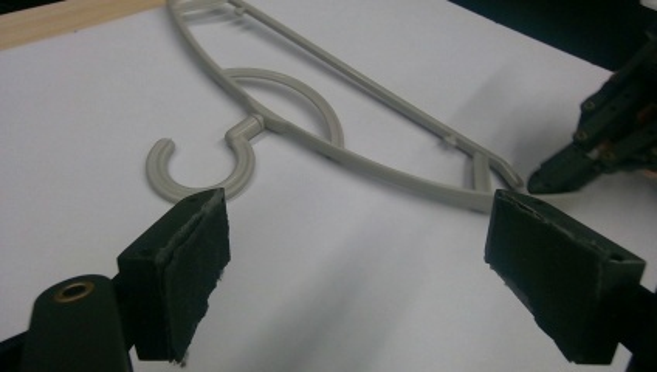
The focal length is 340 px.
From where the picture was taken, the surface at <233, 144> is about 9.0 in away.
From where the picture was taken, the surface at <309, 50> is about 12.4 in away.
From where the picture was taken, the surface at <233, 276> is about 7.0 in away.
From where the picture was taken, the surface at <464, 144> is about 10.5 in away.
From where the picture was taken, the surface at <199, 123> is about 9.5 in away.
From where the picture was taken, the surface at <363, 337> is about 6.6 in away.
